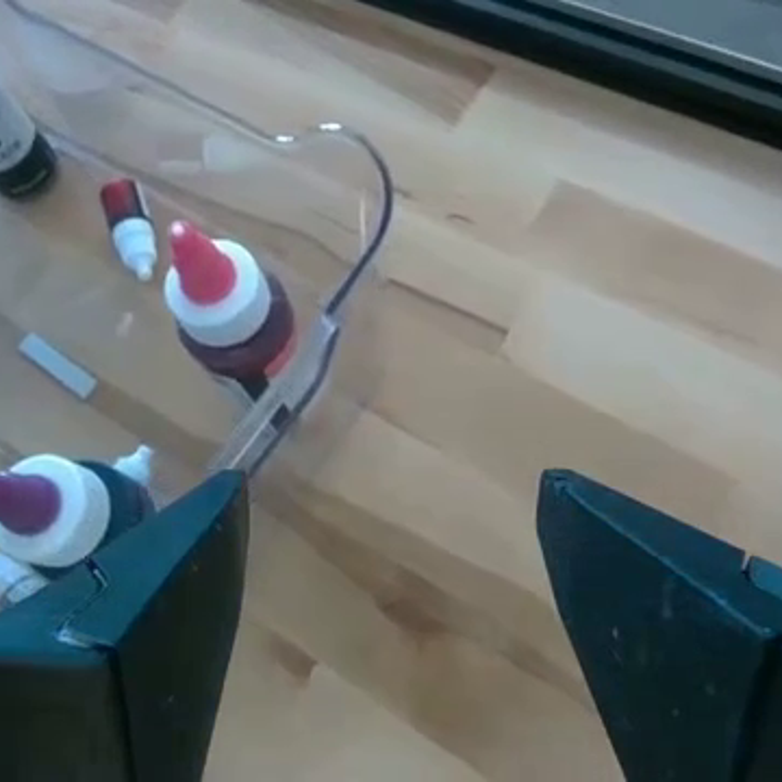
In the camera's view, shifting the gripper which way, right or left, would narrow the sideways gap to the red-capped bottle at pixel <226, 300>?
left
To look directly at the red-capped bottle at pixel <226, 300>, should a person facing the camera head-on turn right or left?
right
